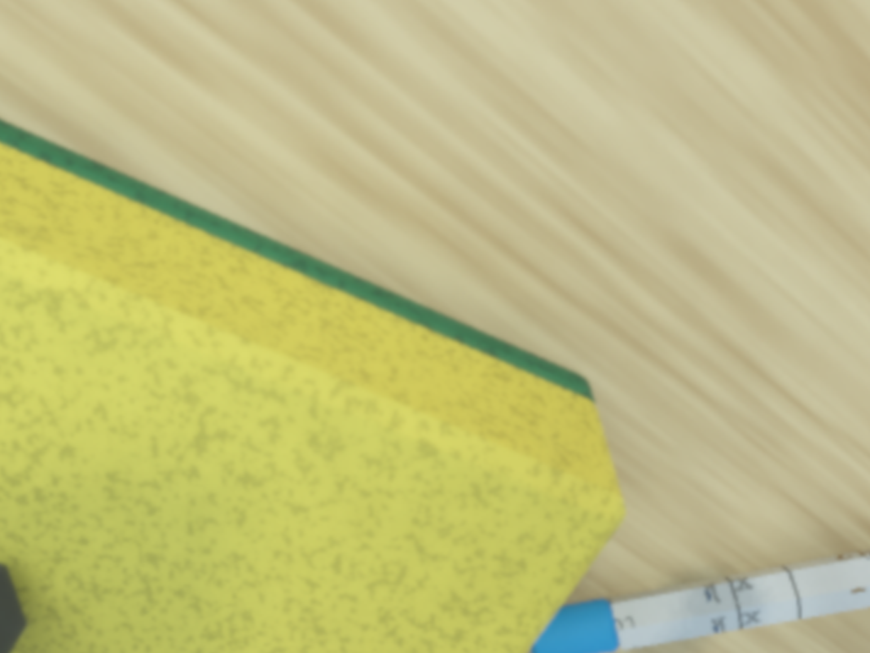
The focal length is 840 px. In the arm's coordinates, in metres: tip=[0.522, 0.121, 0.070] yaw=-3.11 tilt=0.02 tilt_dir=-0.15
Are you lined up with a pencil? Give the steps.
Pencil: pixel (868, 575)
Going straight down, the gripper lands at: (446, 586)
Offset right in the image ≈ 0.061 m
Offset up in the image ≈ -0.018 m
Image right, in the arm's axes = (cos(yaw), sin(yaw)) = (cos(-3.11), sin(-3.11)) = (-1.000, -0.032)
Image up, in the arm's axes = (-sin(yaw), cos(yaw)) = (0.032, -1.000)
Move = offset right * image right + offset up * image up = 0.061 * (-1.000, -0.032) + (-0.018) * (0.032, -1.000) = (-0.062, 0.016) m
Goal = tip + move = (0.522, 0.121) + (-0.062, 0.016) = (0.460, 0.137) m
Distance to move = sqrt((-0.062)^2 + 0.016^2) = 0.064 m
Lined up (within 0.02 m)? 0.064 >= 0.02, so no
